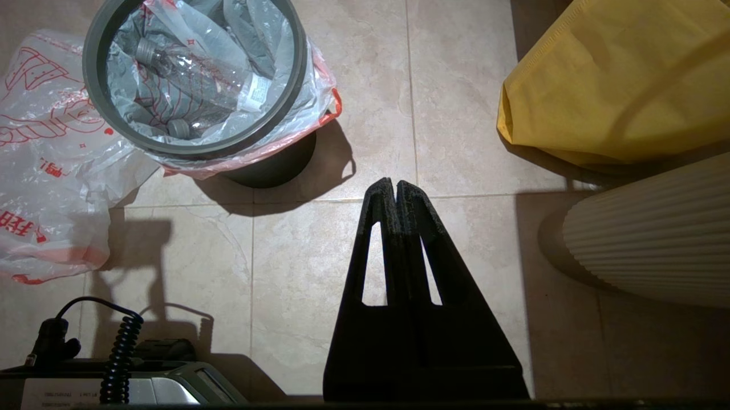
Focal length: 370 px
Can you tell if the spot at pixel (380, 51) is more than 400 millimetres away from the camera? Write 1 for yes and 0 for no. 1
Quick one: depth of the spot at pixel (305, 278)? 650 millimetres
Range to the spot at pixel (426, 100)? 703 millimetres
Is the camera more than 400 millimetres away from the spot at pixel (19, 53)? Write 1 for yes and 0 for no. 1
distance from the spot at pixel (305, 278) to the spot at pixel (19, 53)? 653 millimetres
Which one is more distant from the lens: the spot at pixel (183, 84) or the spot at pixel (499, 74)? the spot at pixel (499, 74)
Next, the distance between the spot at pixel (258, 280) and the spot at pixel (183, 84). 341 millimetres
